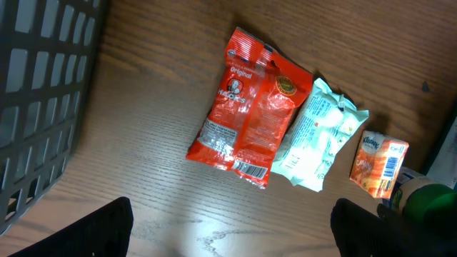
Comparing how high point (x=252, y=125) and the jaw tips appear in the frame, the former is higher.
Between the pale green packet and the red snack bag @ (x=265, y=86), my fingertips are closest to the red snack bag.
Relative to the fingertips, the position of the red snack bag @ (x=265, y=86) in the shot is higher.
